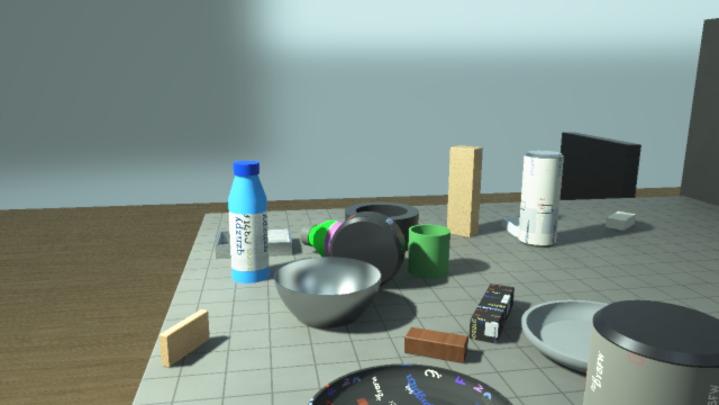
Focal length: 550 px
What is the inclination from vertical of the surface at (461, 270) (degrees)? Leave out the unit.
90

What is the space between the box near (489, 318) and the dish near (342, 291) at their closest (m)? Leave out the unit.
0.09

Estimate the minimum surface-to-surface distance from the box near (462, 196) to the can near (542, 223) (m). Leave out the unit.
0.06

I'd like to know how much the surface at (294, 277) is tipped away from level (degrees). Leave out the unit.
68

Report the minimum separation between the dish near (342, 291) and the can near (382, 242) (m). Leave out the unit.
0.02

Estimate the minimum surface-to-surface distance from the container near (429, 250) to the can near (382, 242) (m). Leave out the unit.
0.02

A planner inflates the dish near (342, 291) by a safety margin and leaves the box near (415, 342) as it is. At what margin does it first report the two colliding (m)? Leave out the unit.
0.05

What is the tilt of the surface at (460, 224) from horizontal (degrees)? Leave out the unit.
90

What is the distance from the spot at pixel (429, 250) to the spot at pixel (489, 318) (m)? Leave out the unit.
0.16

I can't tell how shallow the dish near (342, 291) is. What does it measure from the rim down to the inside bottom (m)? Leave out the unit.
0.04

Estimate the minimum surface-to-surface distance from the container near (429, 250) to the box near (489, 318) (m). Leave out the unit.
0.08

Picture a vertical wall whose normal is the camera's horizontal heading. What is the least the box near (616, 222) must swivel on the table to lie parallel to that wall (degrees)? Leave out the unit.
48

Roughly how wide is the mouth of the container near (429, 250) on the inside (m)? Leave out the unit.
0.05

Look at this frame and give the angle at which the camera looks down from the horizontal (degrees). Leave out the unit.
13

